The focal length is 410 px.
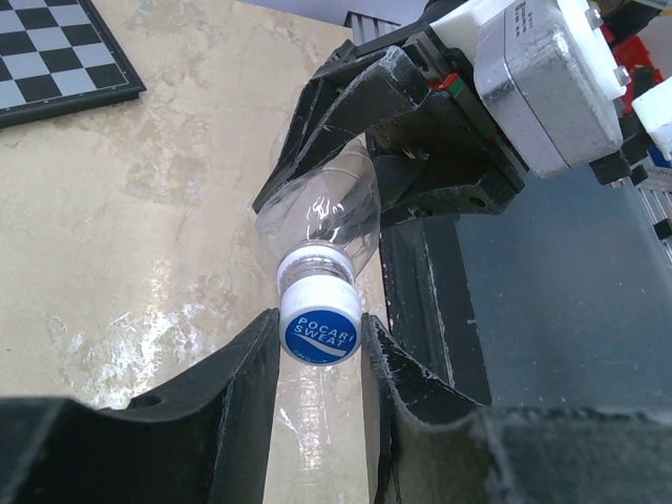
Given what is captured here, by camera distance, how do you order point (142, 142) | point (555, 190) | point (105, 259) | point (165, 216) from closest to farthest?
1. point (105, 259)
2. point (165, 216)
3. point (142, 142)
4. point (555, 190)

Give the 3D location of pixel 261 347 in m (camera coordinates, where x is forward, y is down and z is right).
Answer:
(0.109, 0.024, -0.022)

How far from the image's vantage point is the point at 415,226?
536 millimetres

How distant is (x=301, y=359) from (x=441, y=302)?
0.38m

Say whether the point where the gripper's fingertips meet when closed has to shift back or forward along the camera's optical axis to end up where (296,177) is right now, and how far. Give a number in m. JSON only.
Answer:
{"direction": "forward", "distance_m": 0.056}

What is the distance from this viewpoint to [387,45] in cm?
17.5

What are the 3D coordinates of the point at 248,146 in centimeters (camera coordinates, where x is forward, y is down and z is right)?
(52.2, -13.9, -12.1)

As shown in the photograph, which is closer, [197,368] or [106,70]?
[197,368]

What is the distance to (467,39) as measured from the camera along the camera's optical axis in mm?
142

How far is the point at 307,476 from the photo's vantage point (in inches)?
14.74

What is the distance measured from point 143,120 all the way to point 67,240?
0.580ft

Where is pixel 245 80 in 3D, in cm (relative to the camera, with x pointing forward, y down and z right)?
(57.1, -24.5, -13.7)

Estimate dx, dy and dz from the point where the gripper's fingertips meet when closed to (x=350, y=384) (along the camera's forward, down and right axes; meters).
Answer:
(0.276, 0.110, 0.016)

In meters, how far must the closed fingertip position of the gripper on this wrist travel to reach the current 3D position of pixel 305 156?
0.09

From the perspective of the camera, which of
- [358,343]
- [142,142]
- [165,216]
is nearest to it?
[358,343]

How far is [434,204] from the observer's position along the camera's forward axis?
19.8 cm

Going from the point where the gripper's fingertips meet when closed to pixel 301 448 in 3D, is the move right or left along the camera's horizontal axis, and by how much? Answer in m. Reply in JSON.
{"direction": "left", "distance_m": 0.030}

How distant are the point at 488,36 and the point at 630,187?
30.13 inches

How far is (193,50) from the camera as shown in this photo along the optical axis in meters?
0.57

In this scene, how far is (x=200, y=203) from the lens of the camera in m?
0.47

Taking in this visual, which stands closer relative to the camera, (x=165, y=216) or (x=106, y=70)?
(x=165, y=216)

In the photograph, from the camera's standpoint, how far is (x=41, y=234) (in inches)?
15.70

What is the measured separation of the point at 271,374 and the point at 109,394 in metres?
0.30

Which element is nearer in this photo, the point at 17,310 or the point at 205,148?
the point at 17,310

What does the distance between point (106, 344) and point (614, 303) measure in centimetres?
64.1

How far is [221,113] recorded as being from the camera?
0.53 m

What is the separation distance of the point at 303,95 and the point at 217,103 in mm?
363
